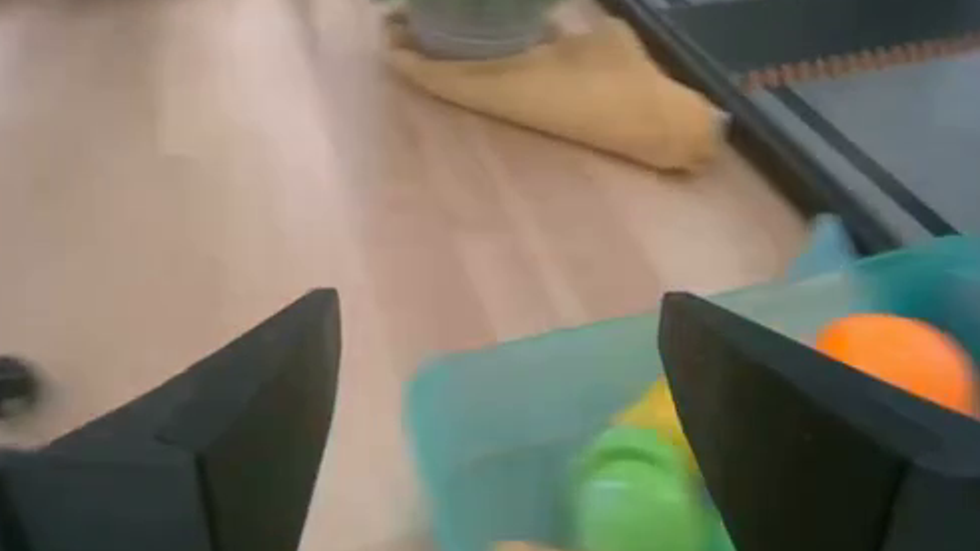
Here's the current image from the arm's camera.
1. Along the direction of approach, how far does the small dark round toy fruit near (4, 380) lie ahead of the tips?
Still 12cm.
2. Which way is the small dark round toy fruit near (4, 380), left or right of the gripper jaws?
Left, no doubt.
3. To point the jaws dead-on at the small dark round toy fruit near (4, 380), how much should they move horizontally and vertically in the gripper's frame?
It's 18cm left and 9cm down.
